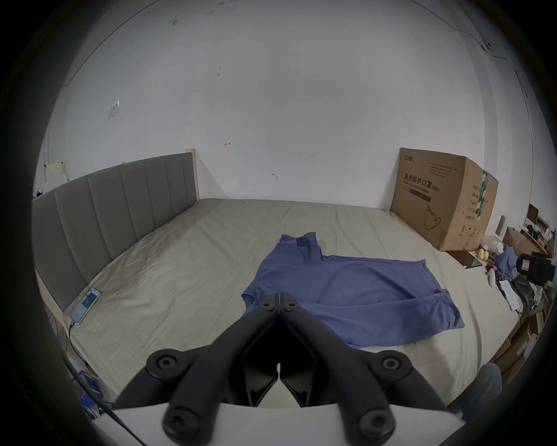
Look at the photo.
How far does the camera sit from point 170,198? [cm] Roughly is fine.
approx. 81 centimetres
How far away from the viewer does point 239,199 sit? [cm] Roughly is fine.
approx. 115 centimetres
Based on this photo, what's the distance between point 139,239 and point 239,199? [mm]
approx. 720 millimetres
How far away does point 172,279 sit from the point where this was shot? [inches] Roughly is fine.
approx. 16 inches
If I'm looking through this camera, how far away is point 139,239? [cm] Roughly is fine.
approx. 59 centimetres
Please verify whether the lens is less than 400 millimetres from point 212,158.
no
